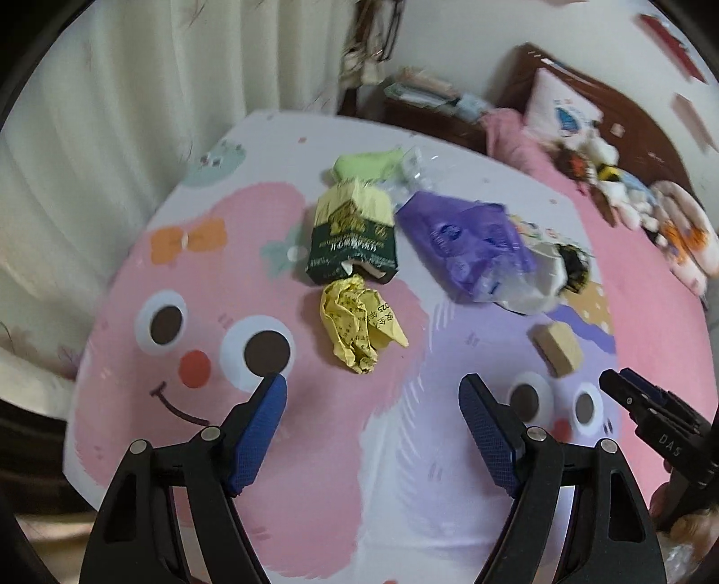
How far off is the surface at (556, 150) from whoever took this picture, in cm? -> Around 83.3 centimeters.
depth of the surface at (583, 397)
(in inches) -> That's 8.8 inches.
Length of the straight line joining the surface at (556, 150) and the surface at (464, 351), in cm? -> approx 116.4 centimeters
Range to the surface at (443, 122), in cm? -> Approximately 99.5 centimeters.
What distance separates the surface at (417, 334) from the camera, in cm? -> The surface at (417, 334) sits about 24.4 centimeters away.
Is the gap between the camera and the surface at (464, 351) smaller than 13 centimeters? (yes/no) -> no
